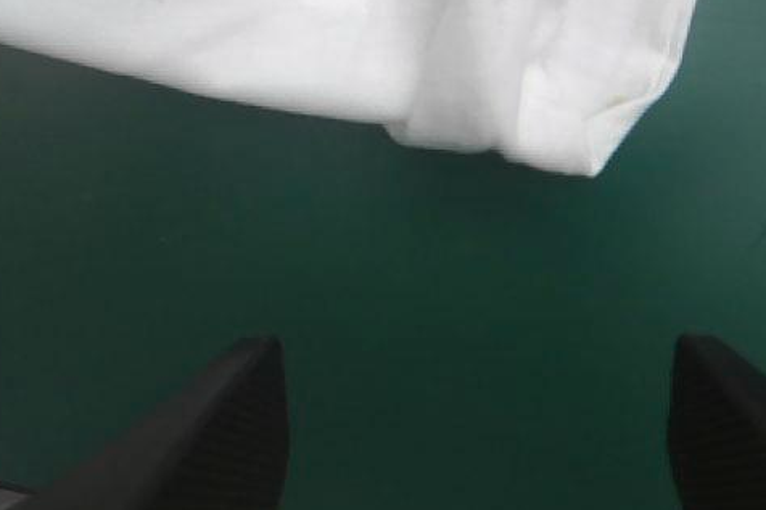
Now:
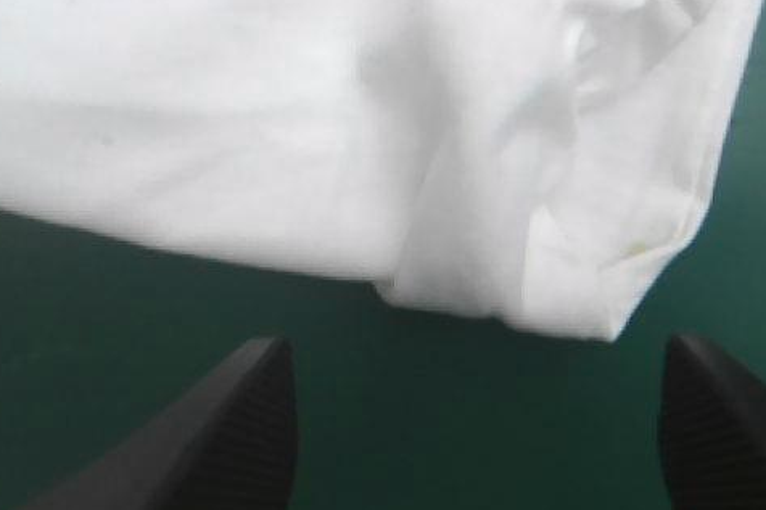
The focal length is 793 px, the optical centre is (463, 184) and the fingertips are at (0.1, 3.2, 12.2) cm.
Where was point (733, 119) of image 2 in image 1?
out of view
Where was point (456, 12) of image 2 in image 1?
out of view
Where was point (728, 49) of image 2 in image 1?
out of view
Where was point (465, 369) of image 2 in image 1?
[466, 201]
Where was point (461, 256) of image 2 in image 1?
[466, 93]
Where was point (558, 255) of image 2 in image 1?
[548, 104]
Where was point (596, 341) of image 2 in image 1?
[578, 176]
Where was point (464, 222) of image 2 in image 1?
[469, 62]
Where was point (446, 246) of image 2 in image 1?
[453, 86]
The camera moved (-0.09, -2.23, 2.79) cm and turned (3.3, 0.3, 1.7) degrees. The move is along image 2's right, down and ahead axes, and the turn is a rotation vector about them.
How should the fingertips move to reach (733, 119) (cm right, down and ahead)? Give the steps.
In image 1: out of view, so can't triangulate
Depth by eye: about 15.8 cm
Right of the camera = (x - centre x) * depth / focal length = (733 - 463) * 15.8 / 793 = 5.4 cm
Down from the camera = (y - centre y) * depth / focal length = (119 - 184) * 15.8 / 793 = -1.3 cm
Offset = (right, down, depth) - fingertips = (5.4, -1.3, 15.8) - (0.1, 3.2, 12.2) = (5.3, -4.5, 3.6) cm
Is that point where the fingertips would close? no
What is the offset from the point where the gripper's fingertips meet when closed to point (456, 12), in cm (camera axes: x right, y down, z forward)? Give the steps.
In image 1: out of view, so can't triangulate
Depth by eye: about 15.2 cm
Right of the camera = (x - centre x) * depth / focal length = (456 - 463) * 15.2 / 793 = -0.1 cm
Down from the camera = (y - centre y) * depth / focal length = (12 - 184) * 15.2 / 793 = -3.3 cm
Offset = (right, down, depth) - fingertips = (-0.1, -3.3, 15.2) - (0.1, 3.2, 12.2) = (-0.2, -6.5, 3.0) cm
Is that point where the fingertips would close? no
